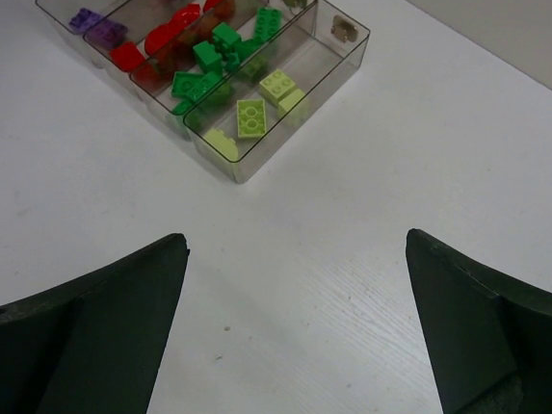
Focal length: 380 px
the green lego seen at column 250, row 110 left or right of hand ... left
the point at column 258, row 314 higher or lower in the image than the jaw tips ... lower
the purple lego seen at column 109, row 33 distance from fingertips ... 428 millimeters
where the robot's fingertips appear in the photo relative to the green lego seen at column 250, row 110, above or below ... below
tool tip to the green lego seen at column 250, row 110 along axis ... 273 millimeters
